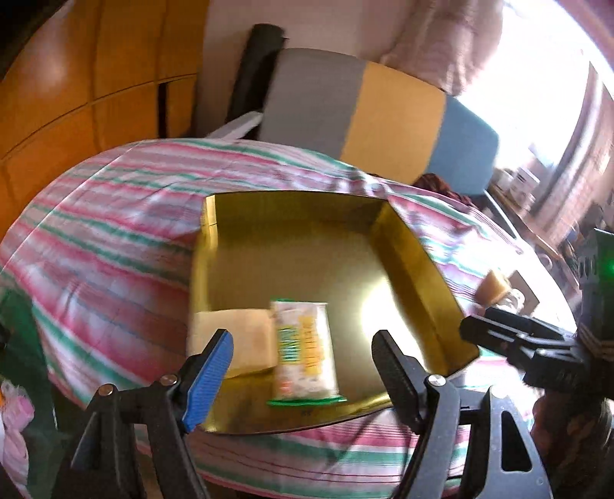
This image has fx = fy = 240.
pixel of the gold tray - (406, 261)
